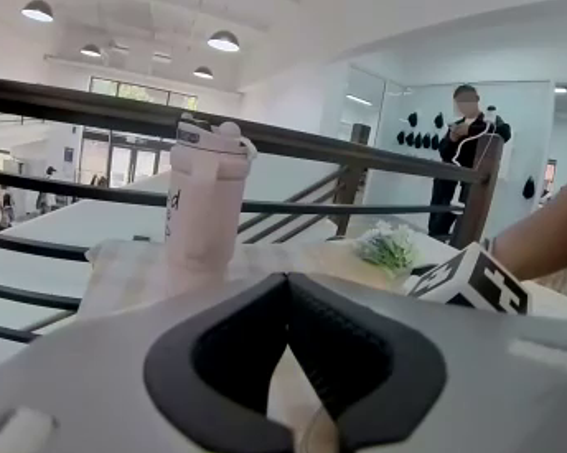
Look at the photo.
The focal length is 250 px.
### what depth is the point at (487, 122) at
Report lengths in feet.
About 4.0ft

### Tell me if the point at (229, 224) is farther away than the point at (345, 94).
No

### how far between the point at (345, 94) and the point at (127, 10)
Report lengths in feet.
About 17.3ft

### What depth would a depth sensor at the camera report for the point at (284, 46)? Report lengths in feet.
About 12.8ft

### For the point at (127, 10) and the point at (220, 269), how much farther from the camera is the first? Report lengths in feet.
About 10.9ft

